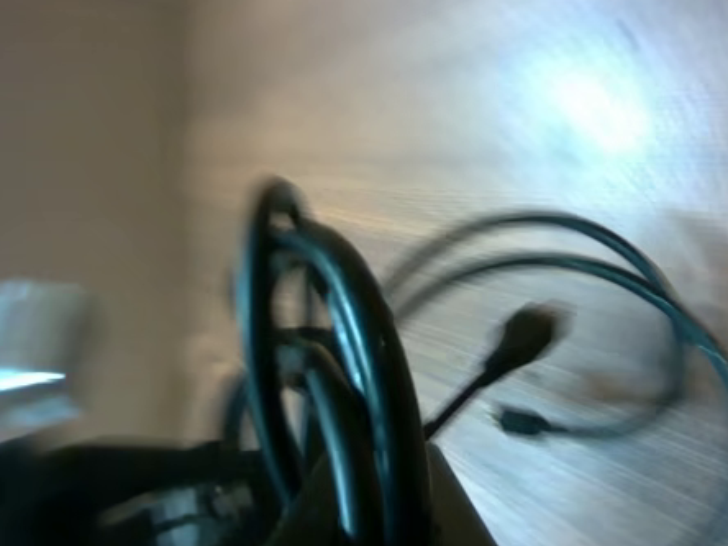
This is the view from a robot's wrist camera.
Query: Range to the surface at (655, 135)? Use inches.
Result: 7.9 inches
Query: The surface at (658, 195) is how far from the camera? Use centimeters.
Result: 20.3 centimeters
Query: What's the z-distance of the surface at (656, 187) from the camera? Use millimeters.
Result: 204 millimeters
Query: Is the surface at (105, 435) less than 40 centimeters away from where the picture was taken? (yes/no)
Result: no
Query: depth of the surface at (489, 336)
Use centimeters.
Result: 28.4 centimeters
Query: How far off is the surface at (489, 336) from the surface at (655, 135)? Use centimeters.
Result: 12.9 centimeters
